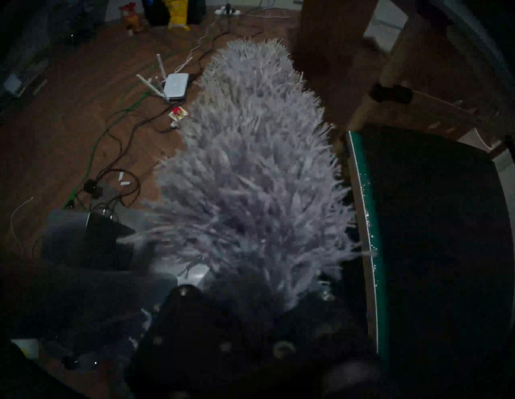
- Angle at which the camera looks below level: 68°
